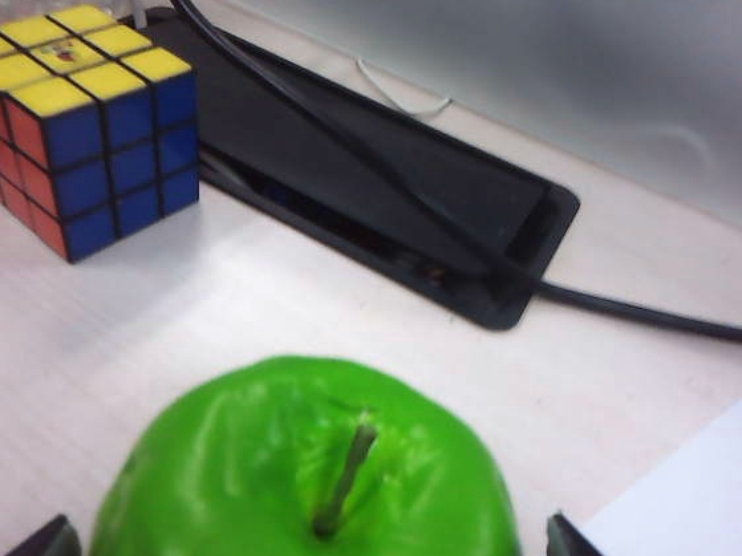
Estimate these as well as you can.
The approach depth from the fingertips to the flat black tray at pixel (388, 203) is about 172 mm.
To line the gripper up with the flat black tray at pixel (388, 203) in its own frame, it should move 14 mm to the right and 21 mm down.
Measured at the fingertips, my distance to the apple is 4 mm.
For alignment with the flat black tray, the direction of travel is right.
